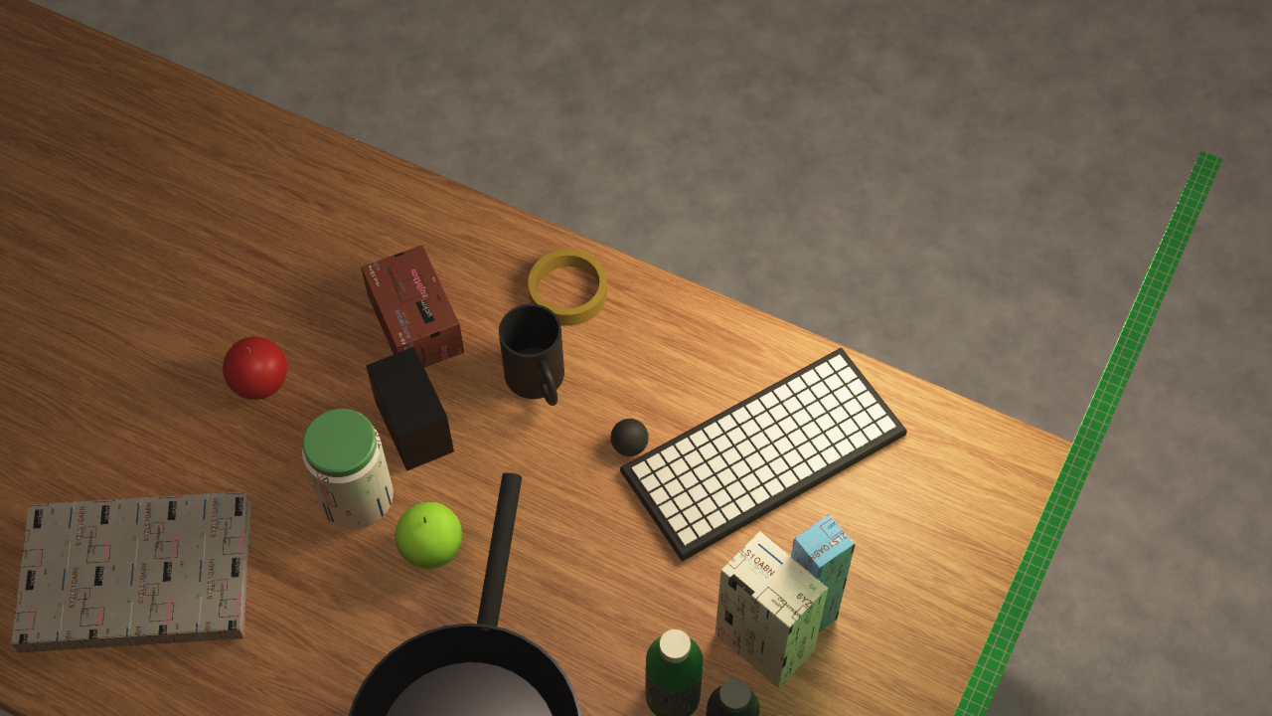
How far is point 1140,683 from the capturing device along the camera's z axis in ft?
8.330

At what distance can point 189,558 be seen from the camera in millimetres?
1884

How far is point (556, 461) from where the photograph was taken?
1.972 meters

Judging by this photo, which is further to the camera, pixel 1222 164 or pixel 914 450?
pixel 1222 164

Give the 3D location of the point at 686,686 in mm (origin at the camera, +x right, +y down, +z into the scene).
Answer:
(50, 326, 1734)

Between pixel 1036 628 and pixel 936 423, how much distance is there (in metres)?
0.716

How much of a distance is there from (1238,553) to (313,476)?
149.9cm

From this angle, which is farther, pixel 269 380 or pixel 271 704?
pixel 269 380

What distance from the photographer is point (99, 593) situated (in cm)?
186.3

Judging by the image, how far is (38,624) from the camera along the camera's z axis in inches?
72.64

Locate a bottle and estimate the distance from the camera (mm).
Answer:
(674,674), 1722 mm

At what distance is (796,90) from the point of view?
3117 mm

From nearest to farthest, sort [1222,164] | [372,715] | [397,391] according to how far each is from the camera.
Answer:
[372,715] → [397,391] → [1222,164]

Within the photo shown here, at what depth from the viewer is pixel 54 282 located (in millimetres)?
2100

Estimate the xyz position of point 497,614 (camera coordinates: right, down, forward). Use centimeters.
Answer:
(-14.5, 26.8, 183.1)

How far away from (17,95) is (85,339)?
1.306 ft

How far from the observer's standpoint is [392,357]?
76.61 inches

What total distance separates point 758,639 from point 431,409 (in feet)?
1.439
